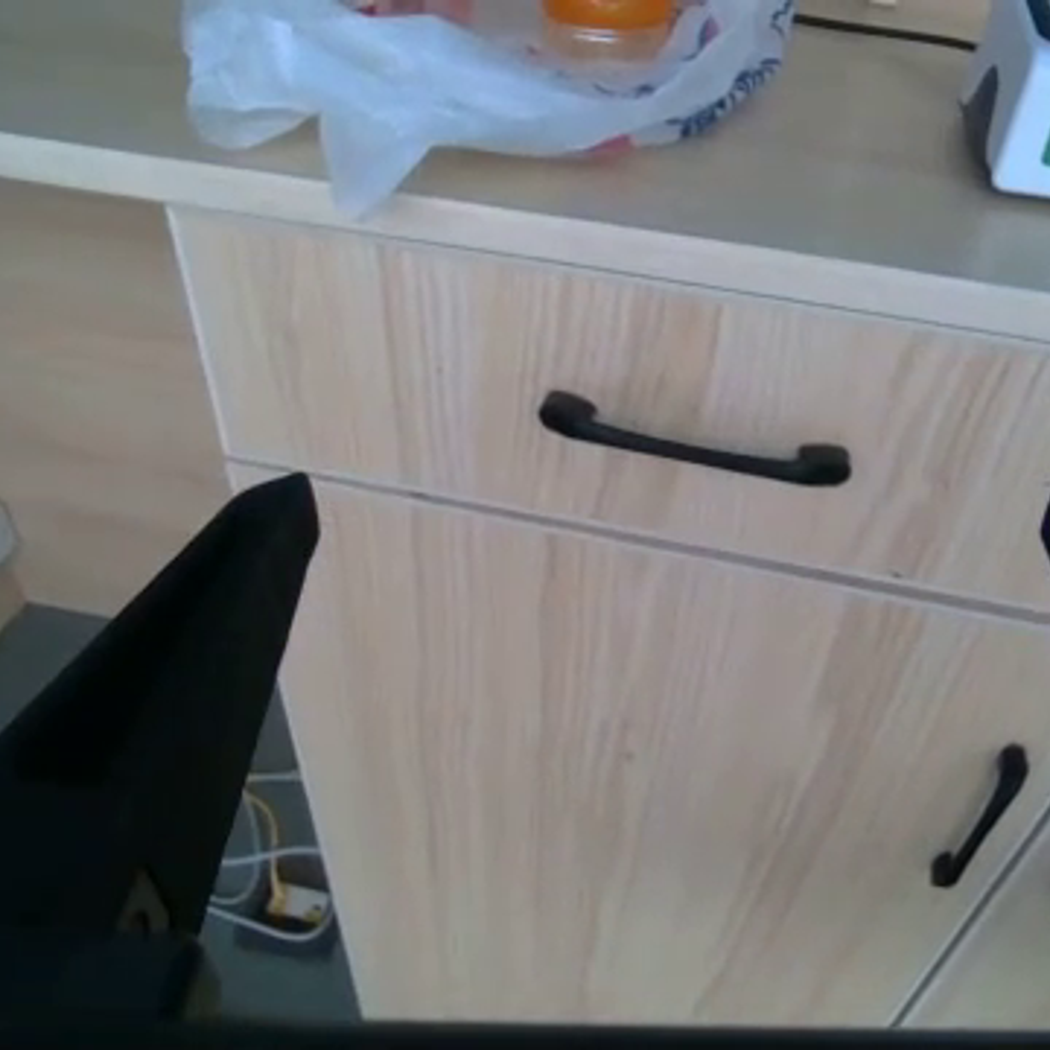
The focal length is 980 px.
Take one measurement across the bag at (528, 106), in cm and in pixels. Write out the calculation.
Real span ≈ 23.1 cm
Endpoints: (191, 106), (736, 106)
Span in the image = 736 - 191 = 545 px
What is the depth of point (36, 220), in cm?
100.5
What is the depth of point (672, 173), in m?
0.405
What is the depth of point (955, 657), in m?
0.475
